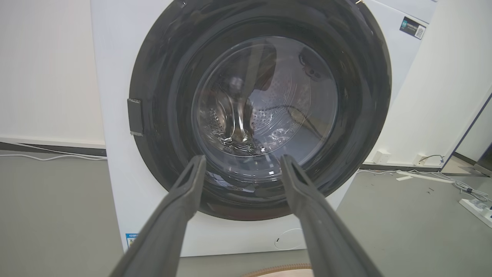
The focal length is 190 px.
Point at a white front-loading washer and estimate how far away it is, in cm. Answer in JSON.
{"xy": [251, 81], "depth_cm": 35.8}
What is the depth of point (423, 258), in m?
0.651
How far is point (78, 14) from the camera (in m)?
0.719
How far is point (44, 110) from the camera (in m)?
0.875
